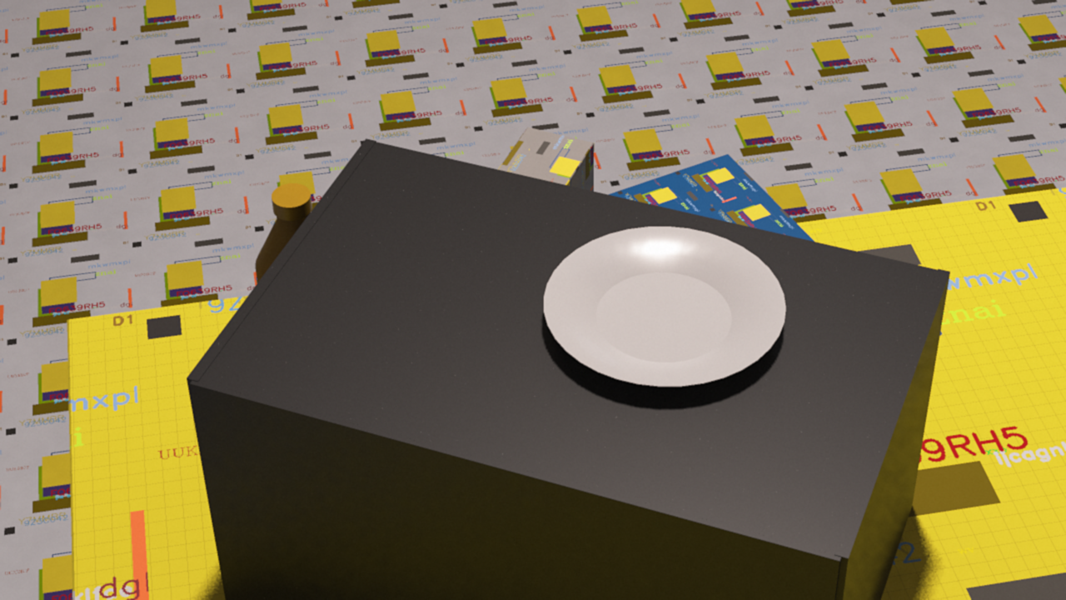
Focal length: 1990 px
> How far away does the plate seen at (665, 306) sit from the point where this was shot?
[1] 7.7ft [2] 4.5ft [3] 13.1ft
[2]
> If I'm looking through this camera, how far away is the surface at (208, 371)?
[1] 4.4ft [2] 2.6ft [3] 1.5ft
[1]
> What depth does the camera see the surface at (478, 4) at?
[1] 16.4ft [2] 11.2ft
[2]
